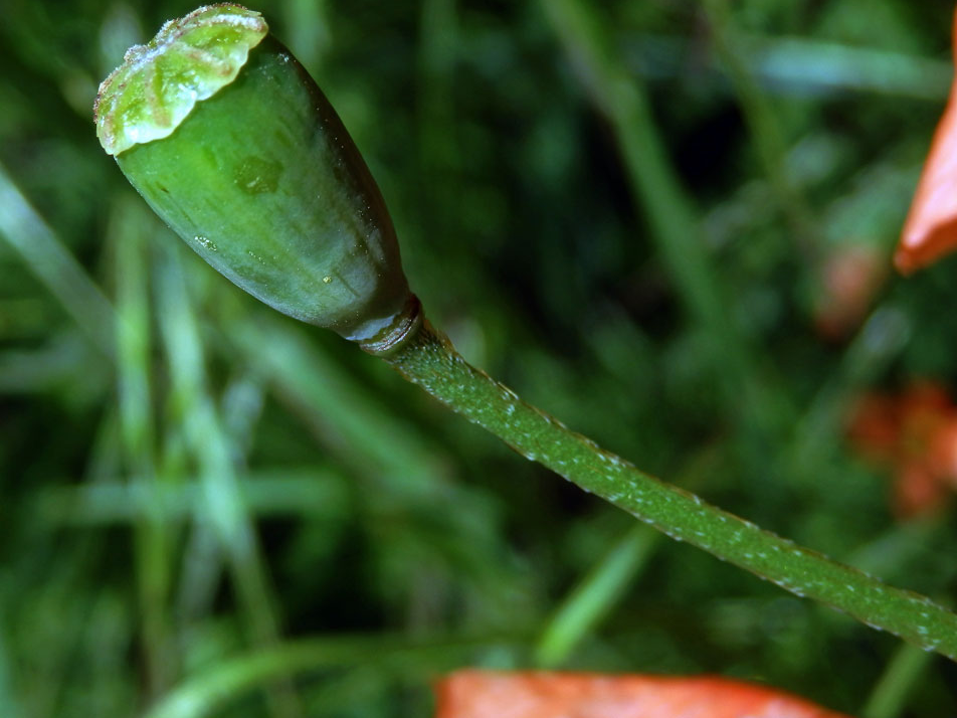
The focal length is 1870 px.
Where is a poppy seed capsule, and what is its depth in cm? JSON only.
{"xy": [256, 173], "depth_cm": 8.1}
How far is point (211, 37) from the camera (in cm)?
8.0
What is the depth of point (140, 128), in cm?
8.0
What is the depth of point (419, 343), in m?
0.084
